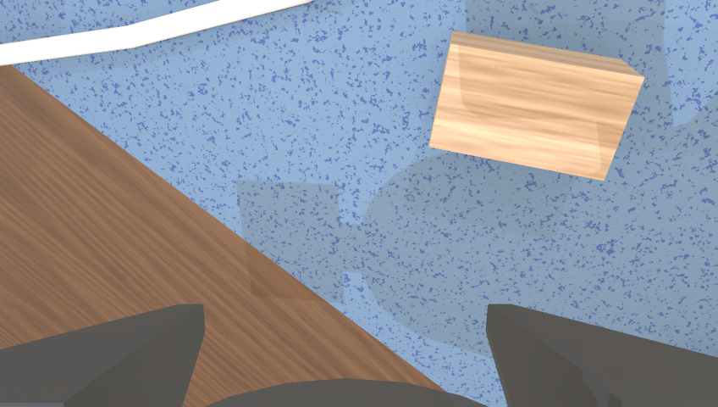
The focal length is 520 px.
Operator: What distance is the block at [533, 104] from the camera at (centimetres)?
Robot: about 11.6 cm
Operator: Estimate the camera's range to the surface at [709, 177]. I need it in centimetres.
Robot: about 13.5 cm
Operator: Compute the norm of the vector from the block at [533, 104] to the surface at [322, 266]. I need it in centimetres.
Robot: about 8.4 cm
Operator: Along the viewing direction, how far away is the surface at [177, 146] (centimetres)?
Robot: about 15.9 cm
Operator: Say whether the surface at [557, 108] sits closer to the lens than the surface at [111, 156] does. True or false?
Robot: true
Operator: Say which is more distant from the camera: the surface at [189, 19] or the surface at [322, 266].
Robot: the surface at [322, 266]
